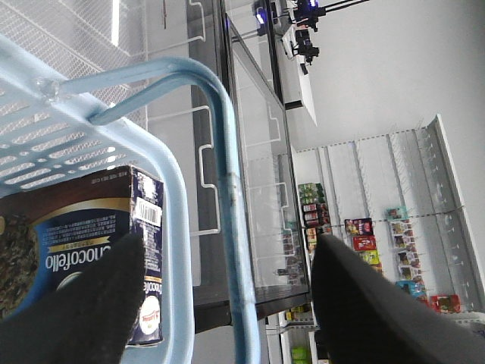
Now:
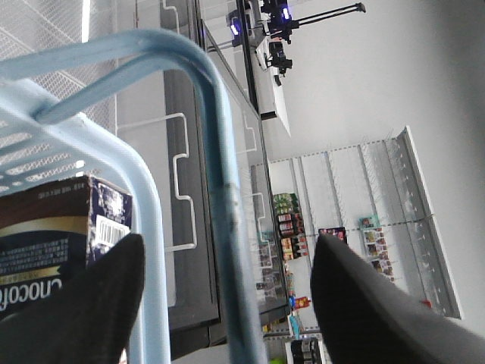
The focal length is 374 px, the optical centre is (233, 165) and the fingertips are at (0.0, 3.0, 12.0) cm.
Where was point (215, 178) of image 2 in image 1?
[221, 169]
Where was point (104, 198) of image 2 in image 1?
[142, 183]
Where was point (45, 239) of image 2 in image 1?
[98, 215]
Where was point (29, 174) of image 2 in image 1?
[82, 164]
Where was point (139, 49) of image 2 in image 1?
[168, 71]
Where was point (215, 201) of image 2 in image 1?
[220, 186]
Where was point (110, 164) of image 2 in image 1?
[145, 156]
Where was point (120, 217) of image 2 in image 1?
[154, 199]
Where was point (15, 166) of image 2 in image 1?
[73, 157]
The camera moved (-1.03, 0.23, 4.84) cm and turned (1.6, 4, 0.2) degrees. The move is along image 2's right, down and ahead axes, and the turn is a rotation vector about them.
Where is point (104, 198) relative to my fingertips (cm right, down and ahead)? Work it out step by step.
In image 1: (142, 183)
Lens distortion: small, but the point shifts too little to triangulate reliably
Estimated depth ≈ 22.3 cm
Right of the camera = (x - centre x) × depth / focal length = (104 - 233) × 22.3 / 374 = -7.7 cm
Down from the camera = (y - centre y) × depth / focal length = (198 - 165) × 22.3 / 374 = 2.0 cm
From the fingertips = (right, down, depth) - fingertips = (-7.7, 2.0, 22.3) - (0.0, 3.0, 12.0) = (-7.7, -1.0, 10.3) cm
If I closed now, would that point be between the fingertips? no
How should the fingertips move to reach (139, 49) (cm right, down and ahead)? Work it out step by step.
In image 1: (168, 71)
Lens distortion: small
Without the rotation = (168, 71) rotated by (-1.6, -4, -0.2) degrees = (141, 81)
Shift in y = 81 - 49 = 32 px
Pixels from centre = 81 - 165 = -84 px
Depth = (focal length × move down - pixels from centre × move ahead) / shift = (374 × 0.23 - (-84) × 4.84) / 32 = (86.02 - (-406.56)) / 32 = 492.58 / 32 = 15.4 cm
Right of the camera = (x - centre x) × depth / focal length = (139 - 233) × 15.4 / 374 = -3.9 cm
Down from the camera = (y - centre y) × depth / focal length = (49 - 165) × 15.4 / 374 = -4.8 cm
From the fingertips = (right, down, depth) - fingertips = (-3.9, -4.8, 15.4) - (0.0, 3.0, 12.0) = (-3.9, -7.8, 3.4) cm
If I closed now, would that point be between the fingertips? no
